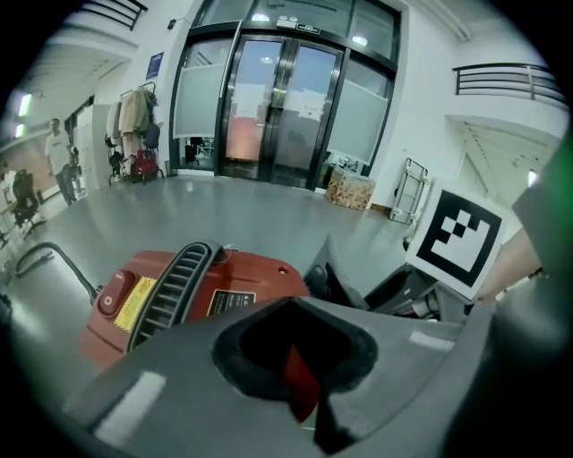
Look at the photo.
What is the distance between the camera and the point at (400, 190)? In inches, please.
67 in.
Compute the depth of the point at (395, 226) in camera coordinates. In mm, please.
1649 mm.
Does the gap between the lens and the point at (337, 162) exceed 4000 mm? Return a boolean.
False
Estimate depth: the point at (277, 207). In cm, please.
136 cm.
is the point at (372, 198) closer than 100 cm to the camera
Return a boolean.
False
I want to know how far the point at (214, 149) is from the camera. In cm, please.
171 cm.
